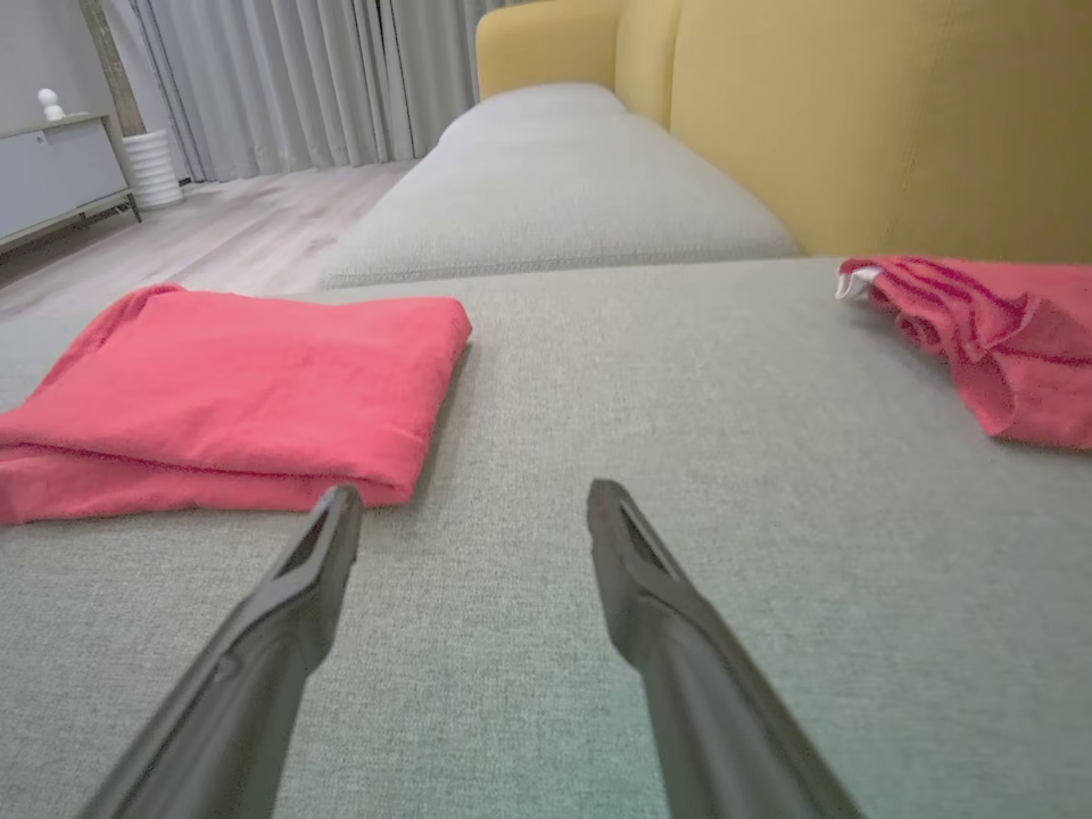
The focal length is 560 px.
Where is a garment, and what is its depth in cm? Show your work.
Pixel: (226, 393)
Endpoints: (18, 407), (449, 387)
Span in the image = sqrt((449 - 18)**2 + (407 - 387)**2) = 431 px
True span ~ 19.3 cm
Depth = focal length * true span / span in the image = 560 * 19.3 / 431 = 25.1 cm
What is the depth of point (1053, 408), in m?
0.206
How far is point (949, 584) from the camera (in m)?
0.171
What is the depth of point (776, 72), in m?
0.699
